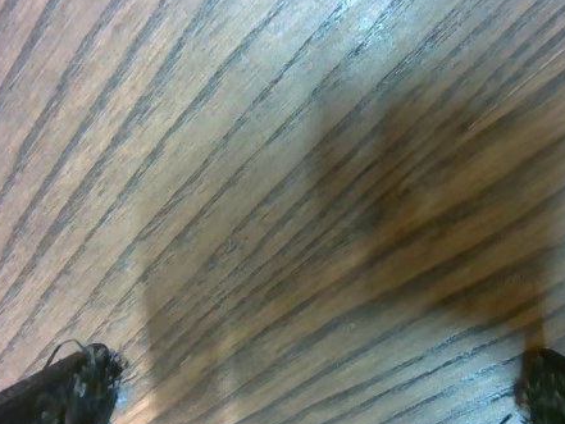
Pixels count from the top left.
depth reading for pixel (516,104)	7.8 centimetres
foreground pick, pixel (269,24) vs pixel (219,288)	pixel (269,24)
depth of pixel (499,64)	7.7 centimetres
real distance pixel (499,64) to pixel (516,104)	0.9 centimetres
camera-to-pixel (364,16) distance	8.3 centimetres
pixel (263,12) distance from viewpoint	8.9 centimetres
